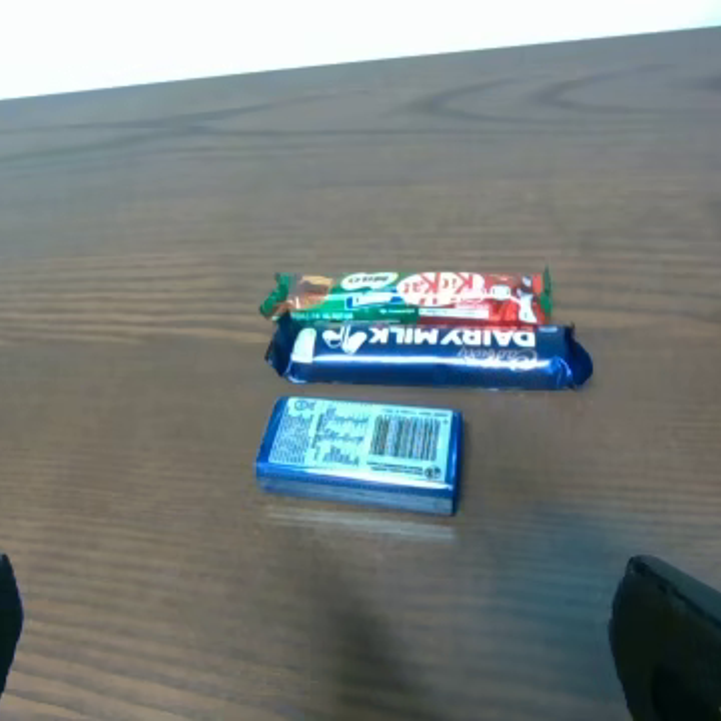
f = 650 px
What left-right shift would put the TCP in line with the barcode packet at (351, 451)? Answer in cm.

1.6 cm to the right.

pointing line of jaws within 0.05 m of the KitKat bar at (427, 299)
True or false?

False.

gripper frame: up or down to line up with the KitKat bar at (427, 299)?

Down.

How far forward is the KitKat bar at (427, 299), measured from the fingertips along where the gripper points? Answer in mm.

220 mm.

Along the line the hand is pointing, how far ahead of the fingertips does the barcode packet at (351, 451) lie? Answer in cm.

13.9 cm.

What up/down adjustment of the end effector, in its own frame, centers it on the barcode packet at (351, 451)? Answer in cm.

7.0 cm down.

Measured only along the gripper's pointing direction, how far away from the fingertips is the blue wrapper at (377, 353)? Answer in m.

0.195 m.

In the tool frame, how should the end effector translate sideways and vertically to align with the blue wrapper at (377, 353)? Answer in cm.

3.1 cm to the right and 5.5 cm down.

